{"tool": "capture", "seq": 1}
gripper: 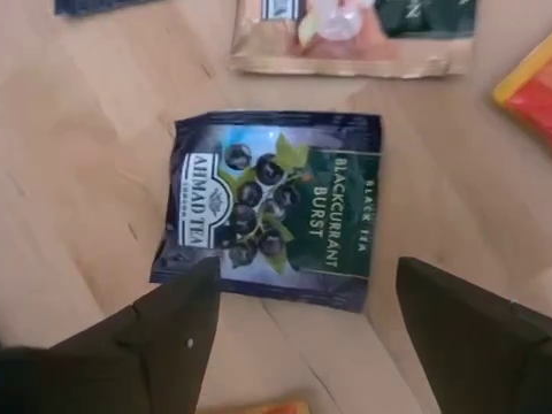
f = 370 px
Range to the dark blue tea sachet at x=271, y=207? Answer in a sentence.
The dark blue tea sachet at x=271, y=207 is at a depth of 12.6 centimetres.

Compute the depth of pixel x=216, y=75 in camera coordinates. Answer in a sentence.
The z-distance from the camera to pixel x=216, y=75 is 13.3 centimetres.

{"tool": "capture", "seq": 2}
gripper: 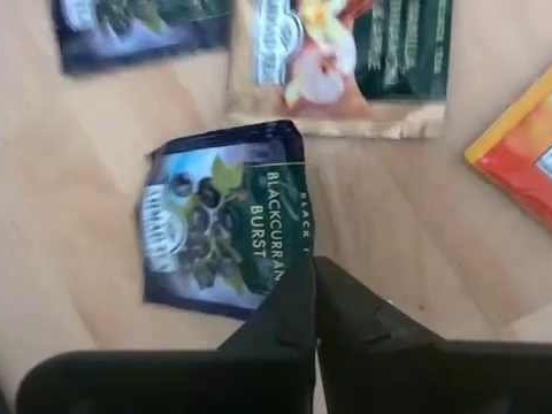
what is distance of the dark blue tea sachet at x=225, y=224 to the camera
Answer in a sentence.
The scene depth at the dark blue tea sachet at x=225, y=224 is 13.2 centimetres.

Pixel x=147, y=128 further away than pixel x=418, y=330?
yes

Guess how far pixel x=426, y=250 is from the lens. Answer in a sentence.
The photo places pixel x=426, y=250 at a depth of 12.5 centimetres.

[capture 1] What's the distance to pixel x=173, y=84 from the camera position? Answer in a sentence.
As far as I can tell, pixel x=173, y=84 is 13.7 centimetres from the camera.

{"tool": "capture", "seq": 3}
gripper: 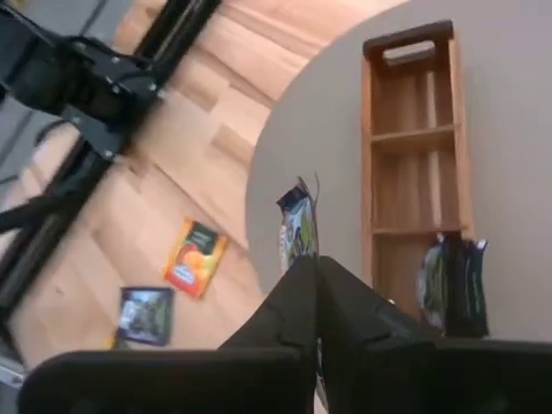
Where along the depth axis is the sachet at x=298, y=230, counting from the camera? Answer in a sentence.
The distance between the lens and the sachet at x=298, y=230 is 13.7 centimetres.

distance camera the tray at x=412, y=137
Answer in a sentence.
The distance from the camera to the tray at x=412, y=137 is 29.6 centimetres.

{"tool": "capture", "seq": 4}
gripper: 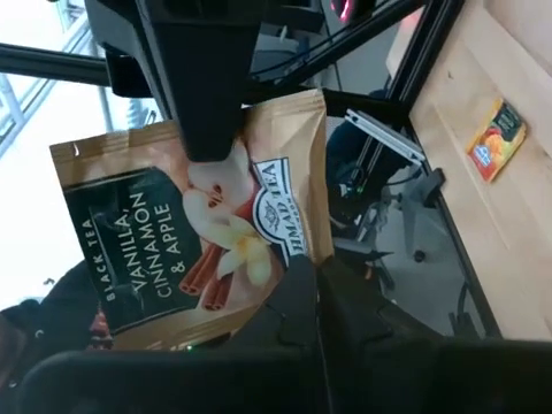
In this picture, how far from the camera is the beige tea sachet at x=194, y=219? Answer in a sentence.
From the viewpoint of this photo, the beige tea sachet at x=194, y=219 is 10.6 centimetres away.

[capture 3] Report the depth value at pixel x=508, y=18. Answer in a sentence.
Along the camera's viewing axis, pixel x=508, y=18 is 32.5 centimetres out.

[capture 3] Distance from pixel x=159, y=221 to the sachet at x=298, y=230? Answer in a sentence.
From the sachet at x=298, y=230 to pixel x=159, y=221 it is 35.6 centimetres.

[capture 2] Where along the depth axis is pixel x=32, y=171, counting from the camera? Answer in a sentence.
The z-distance from the camera to pixel x=32, y=171 is 16.3 centimetres.

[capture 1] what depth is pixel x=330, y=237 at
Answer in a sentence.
Relative to the camera, pixel x=330, y=237 sits at a depth of 12.4 centimetres.

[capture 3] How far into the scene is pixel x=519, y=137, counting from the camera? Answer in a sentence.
The camera sees pixel x=519, y=137 at a depth of 30.0 centimetres.

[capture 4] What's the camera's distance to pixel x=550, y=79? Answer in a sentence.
Pixel x=550, y=79 is at a depth of 35.3 centimetres.

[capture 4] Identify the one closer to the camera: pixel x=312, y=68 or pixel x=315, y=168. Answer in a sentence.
Between pixel x=312, y=68 and pixel x=315, y=168, the one more in the foreground is pixel x=315, y=168.

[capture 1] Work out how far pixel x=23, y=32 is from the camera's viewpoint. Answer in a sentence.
From where the picture was taken, pixel x=23, y=32 is about 15.2 centimetres away.

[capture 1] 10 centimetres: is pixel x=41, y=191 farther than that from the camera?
yes

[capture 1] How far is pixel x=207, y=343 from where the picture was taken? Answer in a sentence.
The camera is separated from pixel x=207, y=343 by 9.1 centimetres.

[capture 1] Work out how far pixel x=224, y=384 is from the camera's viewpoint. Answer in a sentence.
Measured from the camera, pixel x=224, y=384 is 14.0 centimetres away.

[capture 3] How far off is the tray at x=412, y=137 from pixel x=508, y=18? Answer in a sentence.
Measured point to point, pixel x=508, y=18 and the tray at x=412, y=137 are 14.9 centimetres apart.

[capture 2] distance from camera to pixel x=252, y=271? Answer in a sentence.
Along the camera's viewing axis, pixel x=252, y=271 is 13.0 centimetres out.

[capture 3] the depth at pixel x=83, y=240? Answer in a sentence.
Pixel x=83, y=240 has a depth from the camera of 51.6 centimetres.

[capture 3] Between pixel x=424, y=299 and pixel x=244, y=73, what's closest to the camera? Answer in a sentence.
Weighing pixel x=424, y=299 against pixel x=244, y=73 for camera distance, the nearer is pixel x=424, y=299.

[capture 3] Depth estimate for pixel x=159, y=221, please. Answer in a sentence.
The photo places pixel x=159, y=221 at a depth of 45.9 centimetres.

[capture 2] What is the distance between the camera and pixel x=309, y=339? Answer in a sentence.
The camera sees pixel x=309, y=339 at a depth of 6.1 centimetres.

